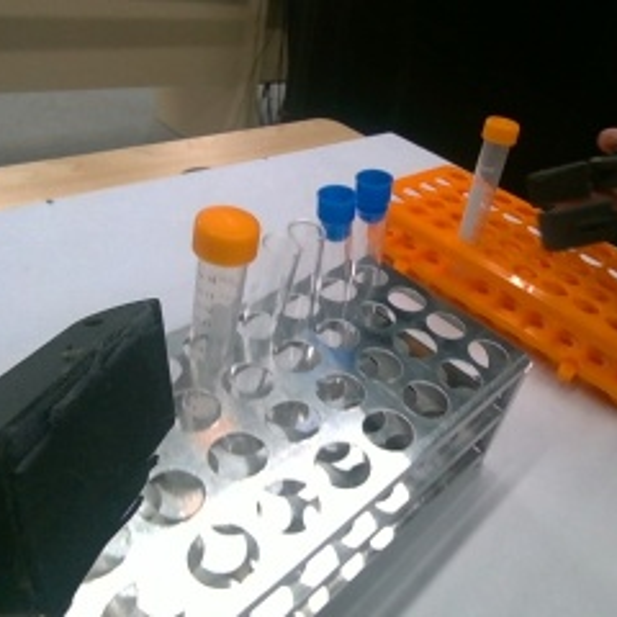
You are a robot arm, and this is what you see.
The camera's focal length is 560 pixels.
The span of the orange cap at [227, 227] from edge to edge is 2.0 cm.
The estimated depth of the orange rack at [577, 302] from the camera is 35.6 cm.
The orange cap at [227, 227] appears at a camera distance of 17.5 cm.
